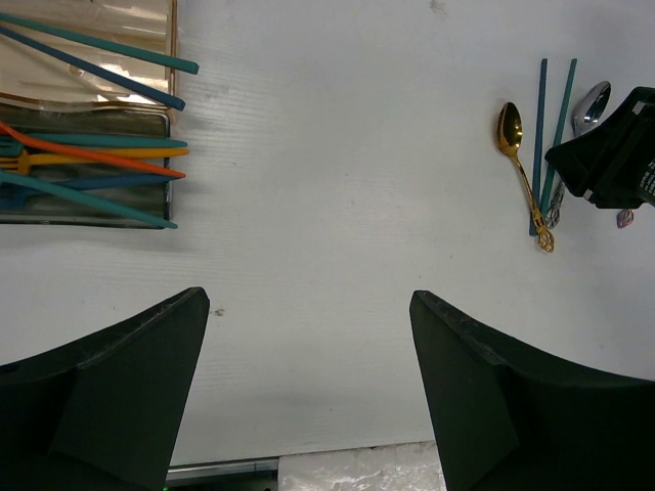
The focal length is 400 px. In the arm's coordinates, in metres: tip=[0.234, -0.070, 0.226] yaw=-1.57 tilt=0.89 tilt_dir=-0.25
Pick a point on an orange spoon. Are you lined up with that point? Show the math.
Orange spoon: at (28, 140)
Spot straight below the gripper: (249, 263)
Error right in the picture ≈ -0.155 m
Error up in the picture ≈ 0.089 m
Picture right, in the arm's axes = (cos(yaw), sin(yaw)) = (cos(-1.57), sin(-1.57)) = (0.001, -1.000)
Picture up, in the arm's axes = (-sin(yaw), cos(yaw)) = (1.000, 0.001)
Move = error right * picture right + error up * picture up = -0.155 * (0.001, -1.000) + 0.089 * (1.000, 0.001) = (0.089, 0.155) m
Goal = tip + move = (0.234, -0.070) + (0.089, 0.155) = (0.323, 0.085) m
Length of the move = sqrt(0.089^2 + 0.155^2) = 0.179 m
Lined up (within 0.02 m)? 0.179 >= 0.02, so no
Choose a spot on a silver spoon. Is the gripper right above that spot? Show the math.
Silver spoon: at (585, 117)
Spot straight below the gripper: (249, 263)
Error right in the picture ≈ 0.349 m
Error up in the picture ≈ 0.152 m
Picture right, in the arm's axes = (cos(yaw), sin(yaw)) = (cos(-1.57), sin(-1.57)) = (0.001, -1.000)
Picture up, in the arm's axes = (-sin(yaw), cos(yaw)) = (1.000, 0.001)
Move = error right * picture right + error up * picture up = 0.349 * (0.001, -1.000) + 0.152 * (1.000, 0.001) = (0.152, -0.349) m
Goal = tip + move = (0.234, -0.070) + (0.152, -0.349) = (0.386, -0.419) m
Length of the move = sqrt(0.152^2 + (-0.349)^2) = 0.381 m
Lined up (within 0.02 m)? 0.381 >= 0.02, so no
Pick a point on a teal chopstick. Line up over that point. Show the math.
Teal chopstick: at (150, 56)
Spot straight below the gripper: (249, 263)
Error right in the picture ≈ -0.073 m
Error up in the picture ≈ 0.147 m
Picture right, in the arm's axes = (cos(yaw), sin(yaw)) = (cos(-1.57), sin(-1.57)) = (0.001, -1.000)
Picture up, in the arm's axes = (-sin(yaw), cos(yaw)) = (1.000, 0.001)
Move = error right * picture right + error up * picture up = -0.073 * (0.001, -1.000) + 0.147 * (1.000, 0.001) = (0.147, 0.073) m
Goal = tip + move = (0.234, -0.070) + (0.147, 0.073) = (0.381, 0.003) m
Length of the move = sqrt(0.147^2 + 0.073^2) = 0.164 m
Already lined up (within 0.02 m)? 0.164 >= 0.02, so no
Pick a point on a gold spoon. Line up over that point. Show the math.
Gold spoon: at (510, 128)
Spot straight below the gripper: (249, 263)
Error right in the picture ≈ 0.253 m
Error up in the picture ≈ 0.132 m
Picture right, in the arm's axes = (cos(yaw), sin(yaw)) = (cos(-1.57), sin(-1.57)) = (0.001, -1.000)
Picture up, in the arm's axes = (-sin(yaw), cos(yaw)) = (1.000, 0.001)
Move = error right * picture right + error up * picture up = 0.253 * (0.001, -1.000) + 0.132 * (1.000, 0.001) = (0.132, -0.253) m
Goal = tip + move = (0.234, -0.070) + (0.132, -0.253) = (0.366, -0.323) m
Length of the move = sqrt(0.132^2 + (-0.253)^2) = 0.285 m
Already lined up (within 0.02 m)? 0.285 >= 0.02, so no
